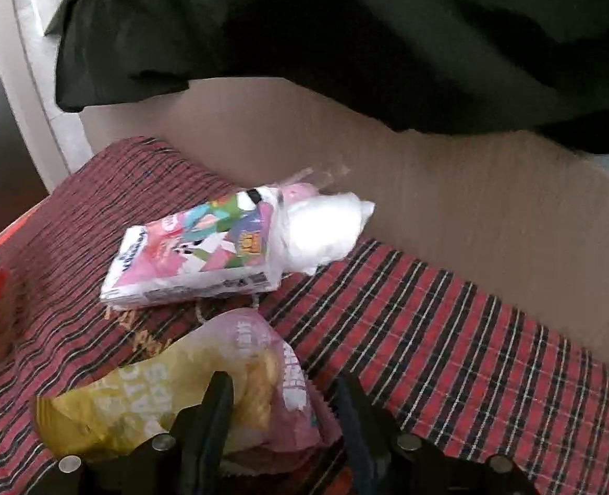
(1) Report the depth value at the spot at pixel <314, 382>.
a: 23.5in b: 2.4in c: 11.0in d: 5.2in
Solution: d
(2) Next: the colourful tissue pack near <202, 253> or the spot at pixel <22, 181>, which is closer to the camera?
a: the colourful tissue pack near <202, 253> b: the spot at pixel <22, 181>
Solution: a
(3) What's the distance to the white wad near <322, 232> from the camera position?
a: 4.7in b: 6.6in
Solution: b
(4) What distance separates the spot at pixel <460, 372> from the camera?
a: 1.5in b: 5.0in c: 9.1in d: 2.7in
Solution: b
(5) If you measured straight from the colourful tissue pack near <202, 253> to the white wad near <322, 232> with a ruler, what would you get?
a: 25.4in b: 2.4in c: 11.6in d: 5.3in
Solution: b
